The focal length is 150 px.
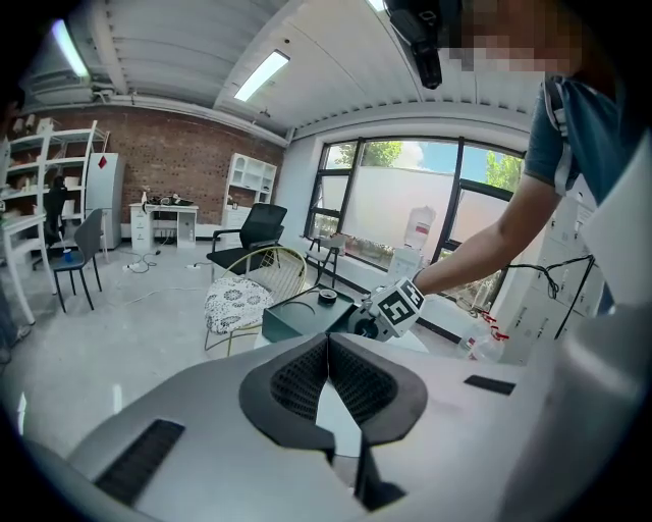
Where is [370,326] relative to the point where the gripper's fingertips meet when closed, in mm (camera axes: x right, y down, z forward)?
(85, 96, 205)

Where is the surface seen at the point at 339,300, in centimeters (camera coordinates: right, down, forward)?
(3.9, 13.8, 49.7)

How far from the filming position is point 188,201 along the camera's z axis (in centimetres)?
240.3

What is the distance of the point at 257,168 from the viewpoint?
3291mm

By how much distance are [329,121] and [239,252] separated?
10.516 ft

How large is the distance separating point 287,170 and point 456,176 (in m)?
3.85

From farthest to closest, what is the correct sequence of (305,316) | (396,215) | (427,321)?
(396,215) → (427,321) → (305,316)

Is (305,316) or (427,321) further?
(427,321)

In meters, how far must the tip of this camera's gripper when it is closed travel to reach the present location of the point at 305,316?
0.30

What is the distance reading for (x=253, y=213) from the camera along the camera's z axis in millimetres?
1701

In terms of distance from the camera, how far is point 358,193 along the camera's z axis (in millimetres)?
2934

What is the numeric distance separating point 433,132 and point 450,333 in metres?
3.06

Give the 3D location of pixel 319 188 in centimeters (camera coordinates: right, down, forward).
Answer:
(-20.8, -173.4, 357.2)

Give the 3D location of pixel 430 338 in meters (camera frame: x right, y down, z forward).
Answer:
(1.345, 1.056, 1.666)

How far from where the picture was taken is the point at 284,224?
401.4 cm

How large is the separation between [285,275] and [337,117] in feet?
10.87

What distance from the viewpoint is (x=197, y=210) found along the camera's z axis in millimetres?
2836

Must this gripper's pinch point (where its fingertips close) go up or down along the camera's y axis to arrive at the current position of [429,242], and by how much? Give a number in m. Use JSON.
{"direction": "up", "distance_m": 0.316}

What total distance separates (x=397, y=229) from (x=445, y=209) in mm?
844

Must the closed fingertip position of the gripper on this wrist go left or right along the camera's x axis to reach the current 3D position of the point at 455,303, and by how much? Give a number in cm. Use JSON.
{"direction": "right", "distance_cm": 185.5}

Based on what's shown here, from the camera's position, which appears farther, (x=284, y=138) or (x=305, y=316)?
(x=284, y=138)

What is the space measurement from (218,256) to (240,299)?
88.0cm

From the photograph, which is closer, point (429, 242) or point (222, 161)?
point (429, 242)

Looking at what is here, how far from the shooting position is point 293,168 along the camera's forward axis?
143.26 inches

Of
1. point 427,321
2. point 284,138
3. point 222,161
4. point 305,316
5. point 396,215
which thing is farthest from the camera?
point 284,138

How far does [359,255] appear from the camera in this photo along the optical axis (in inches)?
120.93

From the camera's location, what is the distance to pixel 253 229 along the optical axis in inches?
64.71
